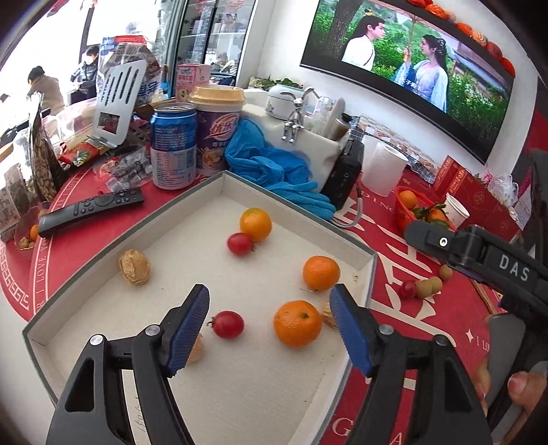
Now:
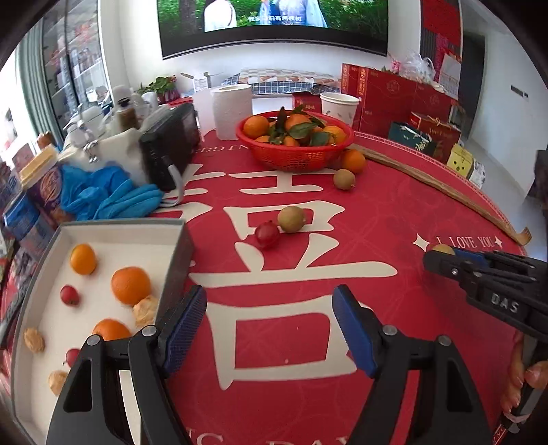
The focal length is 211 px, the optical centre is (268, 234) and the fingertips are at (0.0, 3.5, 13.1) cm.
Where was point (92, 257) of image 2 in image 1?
[269, 229]
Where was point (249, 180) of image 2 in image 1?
[390, 238]
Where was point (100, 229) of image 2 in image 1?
[279, 207]
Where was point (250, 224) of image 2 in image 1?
[394, 275]
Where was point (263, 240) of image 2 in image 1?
[406, 292]
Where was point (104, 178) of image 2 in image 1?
[287, 162]
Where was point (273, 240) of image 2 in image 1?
[411, 295]
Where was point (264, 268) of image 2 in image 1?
[400, 310]
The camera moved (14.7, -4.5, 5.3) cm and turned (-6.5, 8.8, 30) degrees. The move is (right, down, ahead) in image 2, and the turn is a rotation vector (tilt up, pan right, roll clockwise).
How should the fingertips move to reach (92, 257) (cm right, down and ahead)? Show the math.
Same point in image 1: (269, 229)
Lens distortion: too large to triangulate
Depth ≈ 16.7 cm
Right of the camera ≈ -18.9 cm
Down from the camera ≈ 2.5 cm
Offset = (right, down, depth) - fingertips = (-18.9, 2.5, 16.7) - (0.0, 3.5, 13.1) = (-18.9, -1.0, 3.6) cm
Is that point where the fingertips would close? no
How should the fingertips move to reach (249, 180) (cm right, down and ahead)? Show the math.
Same point in image 1: (390, 238)
Lens distortion: too large to triangulate
Depth ≈ 26.9 cm
Right of the camera ≈ -2.5 cm
Down from the camera ≈ -7.1 cm
Offset = (right, down, depth) - fingertips = (-2.5, -7.1, 26.9) - (0.0, 3.5, 13.1) = (-2.5, -10.6, 13.8) cm
Is that point where the fingertips would close? no
